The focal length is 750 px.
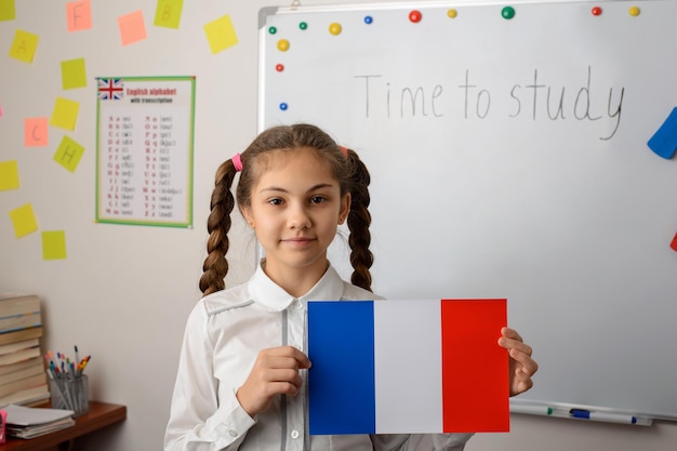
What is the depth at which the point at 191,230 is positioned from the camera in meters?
2.19

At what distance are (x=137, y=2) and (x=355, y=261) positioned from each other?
124 centimetres

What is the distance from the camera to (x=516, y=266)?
185 centimetres

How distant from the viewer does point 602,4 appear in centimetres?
176

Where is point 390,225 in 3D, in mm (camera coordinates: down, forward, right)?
(0, 1941, 135)

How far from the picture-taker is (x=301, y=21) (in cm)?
201

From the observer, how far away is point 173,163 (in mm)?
2207

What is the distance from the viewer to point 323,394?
1101mm

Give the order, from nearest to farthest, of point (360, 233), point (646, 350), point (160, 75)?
point (360, 233), point (646, 350), point (160, 75)

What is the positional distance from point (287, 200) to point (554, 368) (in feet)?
3.19

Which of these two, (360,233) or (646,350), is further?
(646,350)

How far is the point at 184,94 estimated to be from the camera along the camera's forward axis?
2.19 meters

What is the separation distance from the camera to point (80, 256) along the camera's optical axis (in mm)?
2354

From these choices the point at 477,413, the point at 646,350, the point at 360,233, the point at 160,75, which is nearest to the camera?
the point at 477,413

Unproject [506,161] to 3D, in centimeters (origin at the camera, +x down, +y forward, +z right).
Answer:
(-16, 185, 41)

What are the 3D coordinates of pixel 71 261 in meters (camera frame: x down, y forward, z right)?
(0.11, 2.37, -0.84)

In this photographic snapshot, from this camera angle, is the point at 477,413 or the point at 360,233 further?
the point at 360,233

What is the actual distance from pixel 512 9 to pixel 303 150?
87 cm

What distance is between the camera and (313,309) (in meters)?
1.09

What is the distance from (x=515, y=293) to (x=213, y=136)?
3.10ft

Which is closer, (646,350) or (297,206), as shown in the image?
(297,206)

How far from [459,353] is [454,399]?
0.07m

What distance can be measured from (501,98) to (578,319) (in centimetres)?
56
